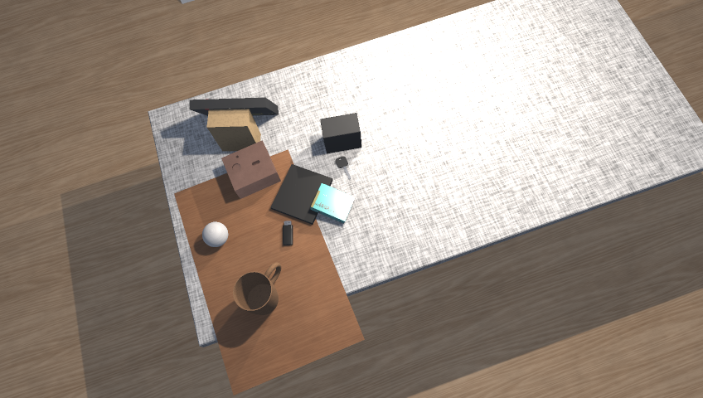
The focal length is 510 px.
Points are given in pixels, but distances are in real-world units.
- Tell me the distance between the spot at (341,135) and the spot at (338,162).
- 73 mm
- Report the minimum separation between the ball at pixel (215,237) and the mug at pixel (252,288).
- 102 mm
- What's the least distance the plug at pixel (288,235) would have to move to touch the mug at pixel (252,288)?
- 57 mm
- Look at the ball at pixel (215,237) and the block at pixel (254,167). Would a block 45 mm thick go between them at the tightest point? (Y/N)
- Y
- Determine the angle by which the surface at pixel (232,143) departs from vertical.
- 0 degrees
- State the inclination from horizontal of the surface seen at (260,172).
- 0 degrees
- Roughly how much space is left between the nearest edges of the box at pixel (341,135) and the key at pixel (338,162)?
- 13 mm
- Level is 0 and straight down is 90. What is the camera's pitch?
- 69 degrees
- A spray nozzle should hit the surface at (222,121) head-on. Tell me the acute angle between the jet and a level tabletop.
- 90 degrees
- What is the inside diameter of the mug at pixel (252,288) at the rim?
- 67 mm
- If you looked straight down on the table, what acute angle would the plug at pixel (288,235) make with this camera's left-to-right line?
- 87 degrees
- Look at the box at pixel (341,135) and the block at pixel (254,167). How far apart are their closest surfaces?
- 113 mm
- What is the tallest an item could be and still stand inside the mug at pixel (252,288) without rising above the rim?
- 81 mm
